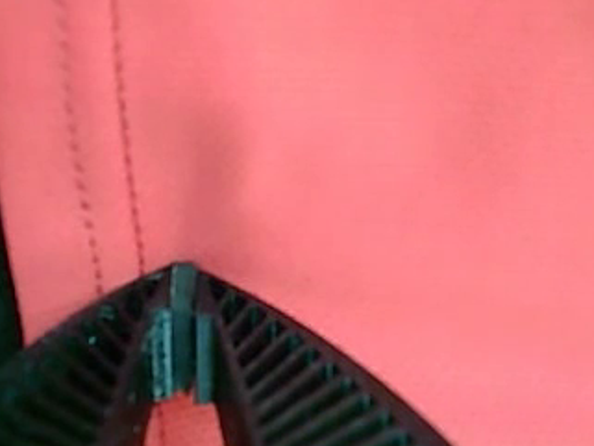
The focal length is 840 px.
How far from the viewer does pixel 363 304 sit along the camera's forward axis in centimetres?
14.3

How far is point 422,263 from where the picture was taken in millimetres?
142

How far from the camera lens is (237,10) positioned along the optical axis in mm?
121

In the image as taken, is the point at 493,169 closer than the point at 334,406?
No

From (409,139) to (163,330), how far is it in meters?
0.049

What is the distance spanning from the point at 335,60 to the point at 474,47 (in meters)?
0.022

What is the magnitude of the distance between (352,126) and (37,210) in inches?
1.98

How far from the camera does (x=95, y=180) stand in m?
0.127

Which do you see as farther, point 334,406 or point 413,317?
point 413,317

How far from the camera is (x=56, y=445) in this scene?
91 mm

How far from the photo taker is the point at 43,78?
0.121 meters

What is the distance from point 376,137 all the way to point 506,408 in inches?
2.22

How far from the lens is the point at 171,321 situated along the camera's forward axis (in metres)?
0.119

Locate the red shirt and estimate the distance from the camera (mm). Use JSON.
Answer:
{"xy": [430, 84], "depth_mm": 131}

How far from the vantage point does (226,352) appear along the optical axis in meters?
0.110

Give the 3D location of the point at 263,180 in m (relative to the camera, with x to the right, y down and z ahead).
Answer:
(-0.005, -0.007, 0.131)

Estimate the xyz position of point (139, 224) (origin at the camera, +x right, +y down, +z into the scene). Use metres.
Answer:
(-0.024, 0.000, 0.131)
